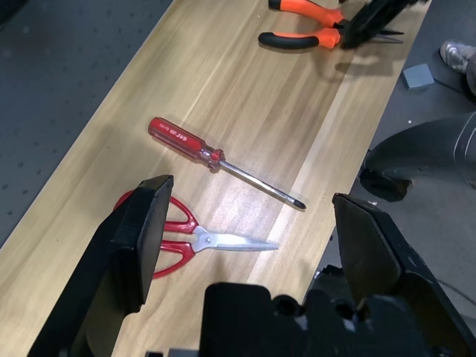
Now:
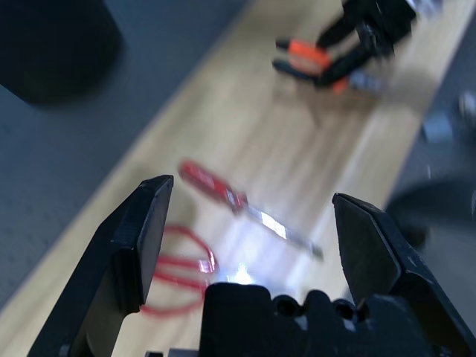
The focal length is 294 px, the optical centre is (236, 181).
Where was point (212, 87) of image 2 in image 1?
[180, 35]
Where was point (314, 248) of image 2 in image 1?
[297, 203]
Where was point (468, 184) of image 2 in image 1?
[448, 128]
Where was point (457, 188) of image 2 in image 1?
[437, 132]
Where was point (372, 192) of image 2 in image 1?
[353, 139]
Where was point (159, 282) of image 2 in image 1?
hidden
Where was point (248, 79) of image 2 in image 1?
[219, 24]
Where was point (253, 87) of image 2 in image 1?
[224, 32]
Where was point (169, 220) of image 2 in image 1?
hidden
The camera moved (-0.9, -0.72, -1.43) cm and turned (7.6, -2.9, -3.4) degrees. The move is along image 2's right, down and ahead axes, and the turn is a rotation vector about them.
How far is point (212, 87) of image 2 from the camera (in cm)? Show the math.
Same point in image 1: (180, 35)
Lens distortion: small
Corrected for the turn = (180, 35) rotated by (-7.6, 2.9, 3.4) degrees = (205, 79)
Shift in y = 79 - 87 = -8 px, too small to triangulate
Estimated depth ≈ 40.9 cm
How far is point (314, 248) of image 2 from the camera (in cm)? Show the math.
Same point in image 1: (297, 203)
Lens distortion: small
Corrected for the turn = (297, 203) rotated by (-7.6, 2.9, 3.4) degrees = (311, 248)
Shift in x = 311 - 314 = -3 px, too small to triangulate
Estimated depth ≈ 30.6 cm
